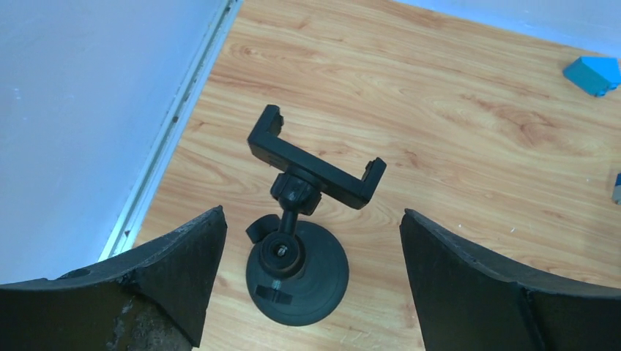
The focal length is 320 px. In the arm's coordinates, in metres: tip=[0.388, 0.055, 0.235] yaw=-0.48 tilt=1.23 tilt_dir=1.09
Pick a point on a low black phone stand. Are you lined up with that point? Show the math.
Low black phone stand: at (285, 266)
Where the gripper would land if it went straight down: (311, 257)
Offset right in the image ~ -0.013 m
Offset up in the image ~ -0.023 m
Image right, in the arm's axes = (cos(yaw), sin(yaw)) = (cos(-0.48), sin(-0.48)) = (0.887, -0.462)
Image up, in the arm's axes = (-sin(yaw), cos(yaw)) = (0.462, 0.887)
Move = offset right * image right + offset up * image up = -0.013 * (0.887, -0.462) + (-0.023) * (0.462, 0.887) = (-0.022, -0.014) m
Target = tip + move = (0.388, 0.055) + (-0.022, -0.014) = (0.366, 0.041) m
Distance to move = sqrt((-0.022)**2 + (-0.014)**2) = 0.026 m
Lined up (within 0.02 m)? 0.026 >= 0.02, so no
